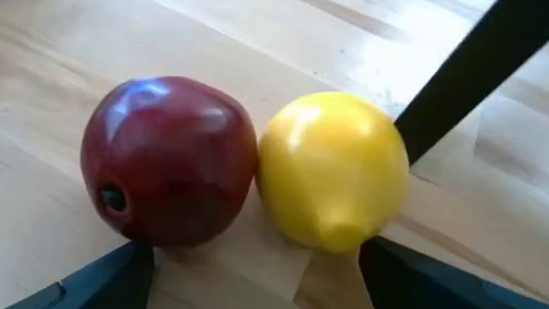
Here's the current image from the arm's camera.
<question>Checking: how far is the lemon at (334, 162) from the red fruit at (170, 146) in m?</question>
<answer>That's roughly 0.041 m.</answer>
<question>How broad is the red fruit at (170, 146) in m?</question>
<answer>Around 0.044 m, I'd say.</answer>
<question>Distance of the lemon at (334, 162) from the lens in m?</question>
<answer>About 0.090 m.</answer>
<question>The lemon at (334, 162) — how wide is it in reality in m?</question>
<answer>roughly 0.041 m</answer>
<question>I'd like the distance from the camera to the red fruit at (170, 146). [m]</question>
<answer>Approximately 0.083 m.</answer>
